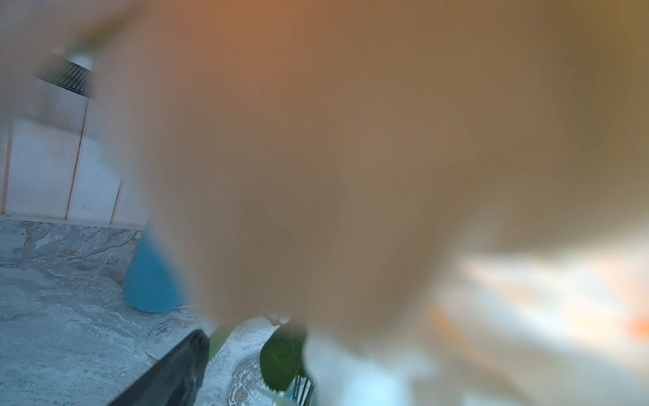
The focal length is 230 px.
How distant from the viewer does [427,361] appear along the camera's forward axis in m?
0.12

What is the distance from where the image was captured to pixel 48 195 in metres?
0.40

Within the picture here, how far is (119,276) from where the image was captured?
38.0 centimetres

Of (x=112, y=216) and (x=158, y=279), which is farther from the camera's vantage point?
(x=112, y=216)

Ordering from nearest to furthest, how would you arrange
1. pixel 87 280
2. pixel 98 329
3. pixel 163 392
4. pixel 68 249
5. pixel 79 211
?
pixel 163 392 → pixel 98 329 → pixel 87 280 → pixel 68 249 → pixel 79 211

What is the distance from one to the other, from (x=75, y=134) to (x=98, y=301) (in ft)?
0.87

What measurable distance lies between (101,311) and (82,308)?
0.072ft

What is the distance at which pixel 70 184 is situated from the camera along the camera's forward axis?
413 millimetres

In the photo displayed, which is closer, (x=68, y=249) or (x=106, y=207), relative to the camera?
(x=68, y=249)

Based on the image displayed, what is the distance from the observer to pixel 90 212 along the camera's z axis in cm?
45.0

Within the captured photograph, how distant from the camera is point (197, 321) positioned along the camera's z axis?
15.29 inches

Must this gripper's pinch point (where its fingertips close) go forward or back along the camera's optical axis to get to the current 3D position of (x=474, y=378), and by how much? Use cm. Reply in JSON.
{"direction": "back", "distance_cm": 2.6}

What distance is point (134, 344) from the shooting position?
315 millimetres

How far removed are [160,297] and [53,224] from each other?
0.803 feet

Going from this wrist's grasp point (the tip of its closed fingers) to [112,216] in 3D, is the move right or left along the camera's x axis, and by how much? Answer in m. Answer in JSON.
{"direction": "left", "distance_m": 0.430}

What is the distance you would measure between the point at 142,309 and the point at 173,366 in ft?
1.20

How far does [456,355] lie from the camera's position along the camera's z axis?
0.08 m

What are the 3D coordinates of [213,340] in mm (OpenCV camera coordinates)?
(-171, 200, 371)

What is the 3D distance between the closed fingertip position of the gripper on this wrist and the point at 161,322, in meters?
0.38

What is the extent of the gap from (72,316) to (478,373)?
0.46 metres

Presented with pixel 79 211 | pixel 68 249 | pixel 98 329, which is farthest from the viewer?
pixel 79 211

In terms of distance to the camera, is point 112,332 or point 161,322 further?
point 161,322

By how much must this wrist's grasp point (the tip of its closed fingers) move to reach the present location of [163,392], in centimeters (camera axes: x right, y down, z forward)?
(-4.5, 0.0, -2.7)

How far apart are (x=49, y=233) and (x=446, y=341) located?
574mm

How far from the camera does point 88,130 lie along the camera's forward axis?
39.2cm

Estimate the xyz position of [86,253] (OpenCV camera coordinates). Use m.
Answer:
(-0.390, 0.069, 0.382)

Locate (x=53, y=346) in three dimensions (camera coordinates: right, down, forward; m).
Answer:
(-0.319, 0.154, 0.273)
